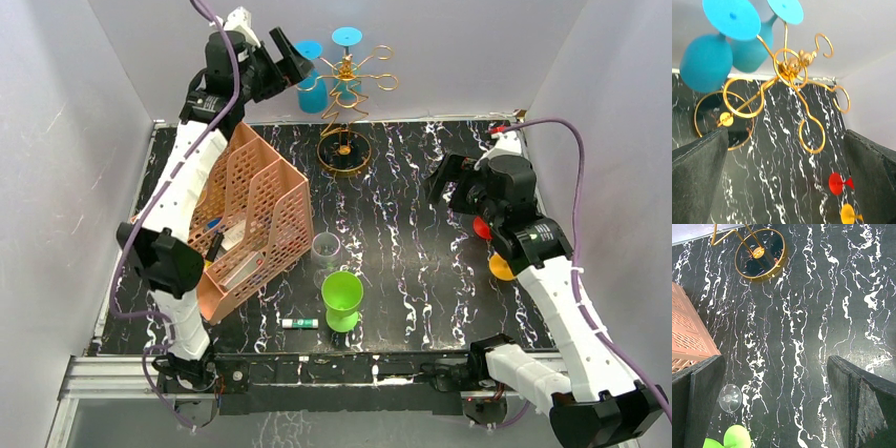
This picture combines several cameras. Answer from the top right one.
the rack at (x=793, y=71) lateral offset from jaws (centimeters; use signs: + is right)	+1
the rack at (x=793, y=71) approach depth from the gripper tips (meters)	0.15
